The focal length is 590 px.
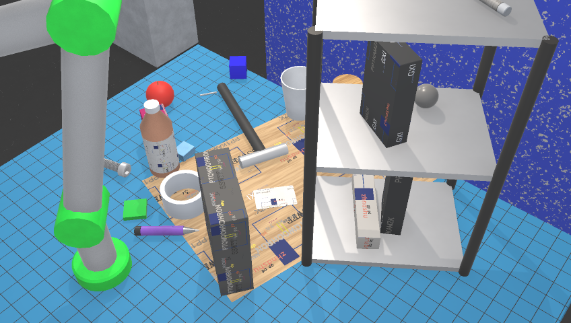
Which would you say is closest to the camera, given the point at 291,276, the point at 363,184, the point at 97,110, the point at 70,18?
the point at 70,18

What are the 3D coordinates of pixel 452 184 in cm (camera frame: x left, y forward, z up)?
(-35.0, 123.5, -4.7)

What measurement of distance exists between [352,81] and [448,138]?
1.361ft

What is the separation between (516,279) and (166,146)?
2.398ft

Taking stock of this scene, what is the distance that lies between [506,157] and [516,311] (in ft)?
1.092

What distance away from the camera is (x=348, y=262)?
3.641ft

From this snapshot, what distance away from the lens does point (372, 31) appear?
0.752m

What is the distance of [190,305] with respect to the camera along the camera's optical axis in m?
1.058

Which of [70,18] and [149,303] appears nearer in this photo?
[70,18]

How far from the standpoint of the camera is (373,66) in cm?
92.4

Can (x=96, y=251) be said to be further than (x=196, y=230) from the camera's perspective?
No

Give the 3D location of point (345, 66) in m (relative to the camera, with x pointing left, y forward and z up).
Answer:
(-0.177, 1.729, 0.280)

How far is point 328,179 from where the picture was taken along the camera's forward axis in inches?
49.43

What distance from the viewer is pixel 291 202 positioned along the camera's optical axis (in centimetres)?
122.5

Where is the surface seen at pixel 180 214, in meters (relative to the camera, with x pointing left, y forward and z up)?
(0.211, 1.184, -0.106)

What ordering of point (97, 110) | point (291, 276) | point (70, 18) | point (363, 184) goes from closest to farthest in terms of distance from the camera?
point (70, 18)
point (97, 110)
point (291, 276)
point (363, 184)

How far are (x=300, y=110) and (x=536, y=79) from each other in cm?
67.4

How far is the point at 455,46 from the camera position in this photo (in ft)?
4.738

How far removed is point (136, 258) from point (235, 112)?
436 mm

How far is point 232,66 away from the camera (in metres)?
1.493

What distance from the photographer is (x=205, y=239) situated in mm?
1160

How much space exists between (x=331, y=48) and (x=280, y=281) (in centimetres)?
85.5

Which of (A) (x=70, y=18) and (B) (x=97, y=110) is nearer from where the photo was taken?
(A) (x=70, y=18)
